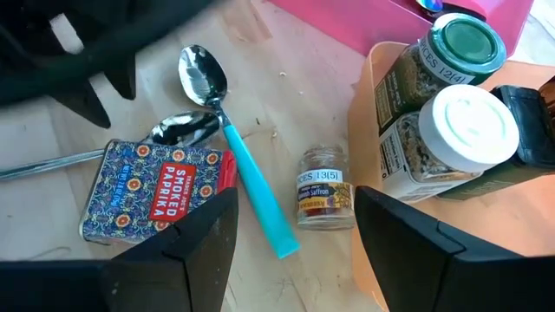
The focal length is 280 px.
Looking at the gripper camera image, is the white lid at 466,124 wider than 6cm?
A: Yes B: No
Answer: B: No
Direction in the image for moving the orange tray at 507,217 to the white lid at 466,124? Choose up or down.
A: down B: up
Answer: B: up
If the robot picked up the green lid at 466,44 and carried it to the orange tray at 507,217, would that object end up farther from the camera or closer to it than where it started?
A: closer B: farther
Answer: B: farther
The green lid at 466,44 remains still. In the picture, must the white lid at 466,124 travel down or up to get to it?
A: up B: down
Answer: A: up
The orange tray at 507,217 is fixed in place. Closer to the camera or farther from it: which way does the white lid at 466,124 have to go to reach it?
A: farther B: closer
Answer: A: farther
